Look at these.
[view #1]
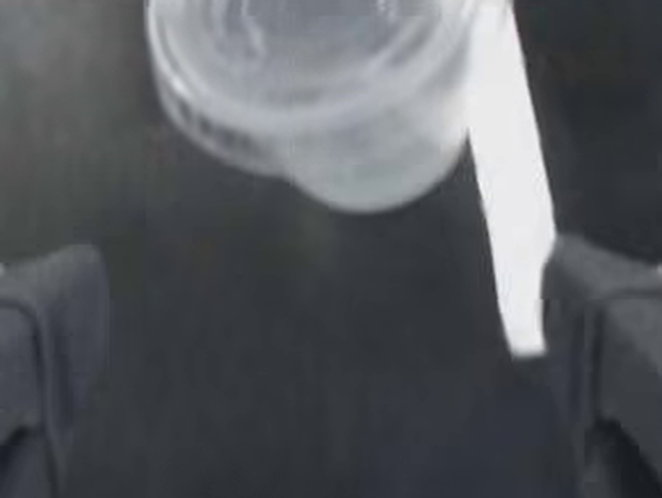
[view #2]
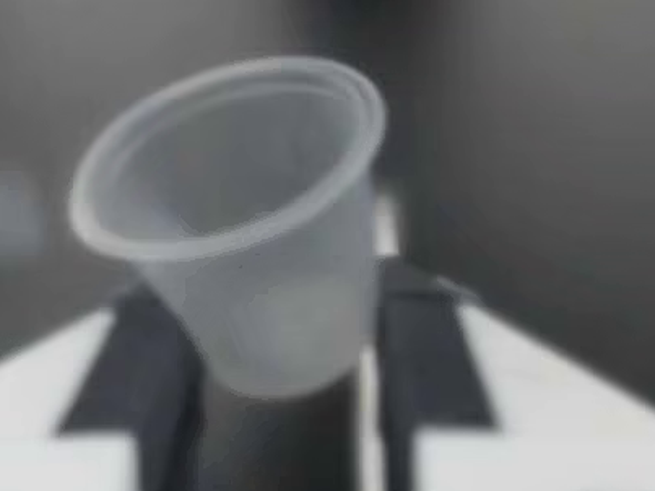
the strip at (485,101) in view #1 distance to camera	20.4 cm
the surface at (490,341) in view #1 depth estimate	18.5 cm
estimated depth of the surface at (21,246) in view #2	29.8 cm
